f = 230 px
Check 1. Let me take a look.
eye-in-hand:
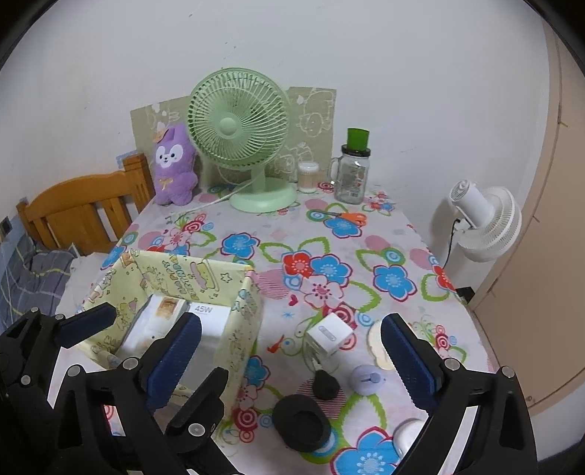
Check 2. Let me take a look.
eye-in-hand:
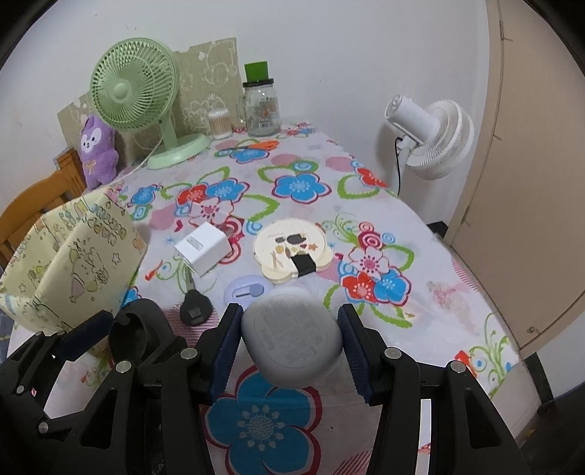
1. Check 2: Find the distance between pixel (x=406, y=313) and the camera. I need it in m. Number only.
0.167
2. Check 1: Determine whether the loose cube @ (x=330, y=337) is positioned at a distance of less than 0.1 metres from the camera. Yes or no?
no
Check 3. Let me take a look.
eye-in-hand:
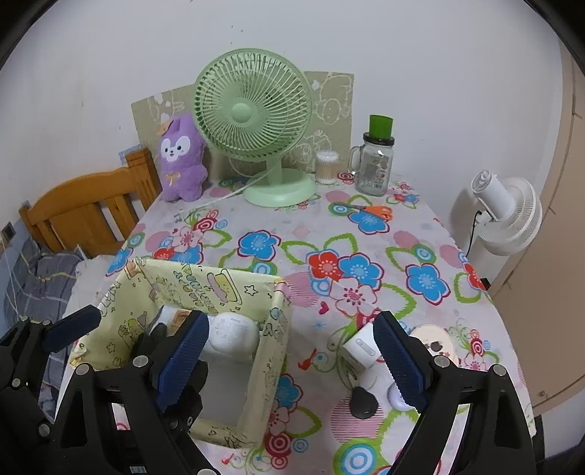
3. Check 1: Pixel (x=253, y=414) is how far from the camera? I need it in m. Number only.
0.193
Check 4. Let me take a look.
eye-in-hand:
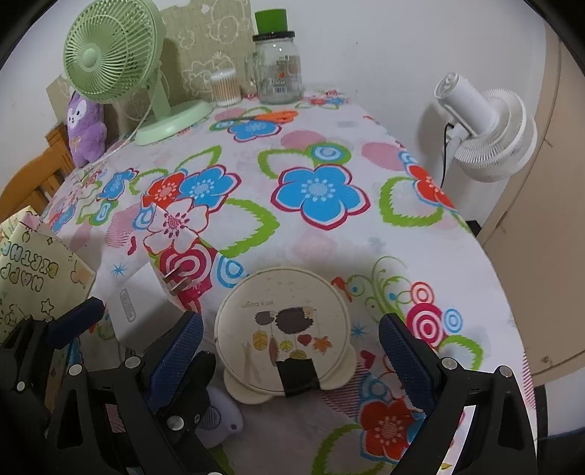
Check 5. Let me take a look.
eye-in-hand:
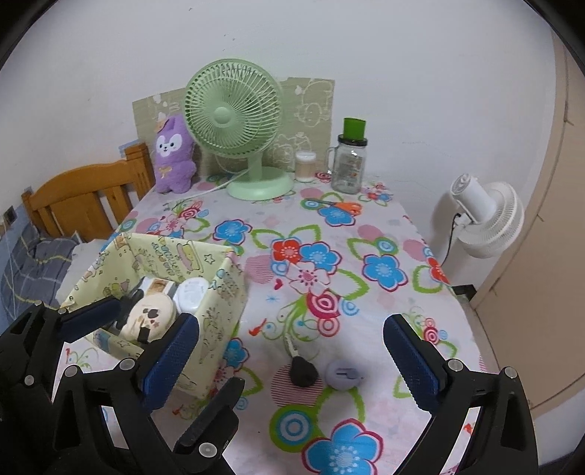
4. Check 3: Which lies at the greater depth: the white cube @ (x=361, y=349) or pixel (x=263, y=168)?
pixel (x=263, y=168)
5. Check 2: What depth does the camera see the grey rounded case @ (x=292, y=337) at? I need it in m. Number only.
0.097
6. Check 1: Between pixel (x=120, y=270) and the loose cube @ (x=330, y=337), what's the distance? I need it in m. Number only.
0.291
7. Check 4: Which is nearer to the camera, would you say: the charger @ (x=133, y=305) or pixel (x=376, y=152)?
charger @ (x=133, y=305)
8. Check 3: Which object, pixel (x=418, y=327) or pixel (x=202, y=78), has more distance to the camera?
pixel (x=202, y=78)
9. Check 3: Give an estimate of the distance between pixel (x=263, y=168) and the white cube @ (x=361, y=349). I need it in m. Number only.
0.528
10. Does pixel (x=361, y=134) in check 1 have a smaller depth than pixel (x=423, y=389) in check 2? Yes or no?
no
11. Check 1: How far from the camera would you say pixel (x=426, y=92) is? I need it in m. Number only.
0.501
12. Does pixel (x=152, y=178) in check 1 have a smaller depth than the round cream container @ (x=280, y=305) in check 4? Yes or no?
no
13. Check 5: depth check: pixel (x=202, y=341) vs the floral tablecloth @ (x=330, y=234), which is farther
floral tablecloth @ (x=330, y=234)
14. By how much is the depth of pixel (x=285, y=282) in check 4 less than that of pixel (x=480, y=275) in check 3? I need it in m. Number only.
0.868
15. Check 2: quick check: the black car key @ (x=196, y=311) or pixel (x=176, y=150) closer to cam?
black car key @ (x=196, y=311)
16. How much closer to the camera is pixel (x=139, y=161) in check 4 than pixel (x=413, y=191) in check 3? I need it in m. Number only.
0.248
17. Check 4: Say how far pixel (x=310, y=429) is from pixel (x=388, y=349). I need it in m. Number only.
0.056
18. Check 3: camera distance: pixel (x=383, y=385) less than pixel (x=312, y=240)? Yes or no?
yes
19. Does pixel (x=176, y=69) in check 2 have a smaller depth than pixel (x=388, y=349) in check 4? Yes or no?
no
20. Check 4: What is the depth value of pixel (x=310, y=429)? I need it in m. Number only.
0.083
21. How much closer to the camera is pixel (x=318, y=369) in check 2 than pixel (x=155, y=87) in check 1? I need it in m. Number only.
0.368
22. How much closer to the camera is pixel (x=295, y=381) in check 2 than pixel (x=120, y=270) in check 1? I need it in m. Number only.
0.159
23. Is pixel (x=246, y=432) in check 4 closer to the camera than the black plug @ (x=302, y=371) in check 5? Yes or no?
yes
